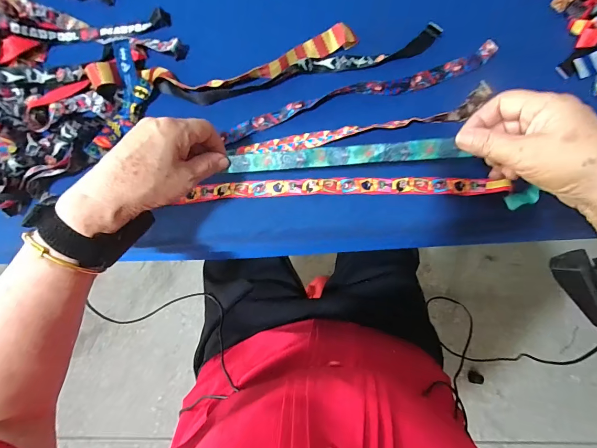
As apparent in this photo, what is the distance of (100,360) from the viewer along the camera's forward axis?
1059 millimetres

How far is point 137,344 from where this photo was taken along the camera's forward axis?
1.073 metres

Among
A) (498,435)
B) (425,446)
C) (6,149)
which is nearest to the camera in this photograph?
(425,446)

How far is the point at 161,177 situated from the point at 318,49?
0.267m

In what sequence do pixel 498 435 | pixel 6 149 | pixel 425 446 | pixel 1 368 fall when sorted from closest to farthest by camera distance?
pixel 425 446 < pixel 1 368 < pixel 6 149 < pixel 498 435

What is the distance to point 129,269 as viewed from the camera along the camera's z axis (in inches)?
42.12

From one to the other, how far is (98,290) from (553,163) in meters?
1.187

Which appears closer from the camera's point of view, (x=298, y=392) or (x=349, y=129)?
(x=298, y=392)

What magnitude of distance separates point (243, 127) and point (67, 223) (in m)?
0.225

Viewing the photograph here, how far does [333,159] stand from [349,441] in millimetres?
247

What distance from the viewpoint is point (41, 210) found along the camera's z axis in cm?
25.2

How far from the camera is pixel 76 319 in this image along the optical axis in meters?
0.297

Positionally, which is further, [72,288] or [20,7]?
[20,7]

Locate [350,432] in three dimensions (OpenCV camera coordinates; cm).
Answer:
(3.6, 14.4, 21.8)

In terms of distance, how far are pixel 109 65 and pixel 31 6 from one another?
14.1cm

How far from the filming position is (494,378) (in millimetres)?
986

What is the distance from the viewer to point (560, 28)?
402mm

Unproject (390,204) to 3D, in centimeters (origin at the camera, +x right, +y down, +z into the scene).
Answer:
(11.4, -2.4, 39.1)

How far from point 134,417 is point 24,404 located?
94.4 centimetres

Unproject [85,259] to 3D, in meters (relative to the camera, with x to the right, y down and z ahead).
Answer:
(-0.180, 0.030, 0.265)

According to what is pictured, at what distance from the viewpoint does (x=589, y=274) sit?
0.898 feet

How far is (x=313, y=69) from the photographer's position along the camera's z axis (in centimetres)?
40.6

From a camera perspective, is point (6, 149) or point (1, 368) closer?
point (1, 368)
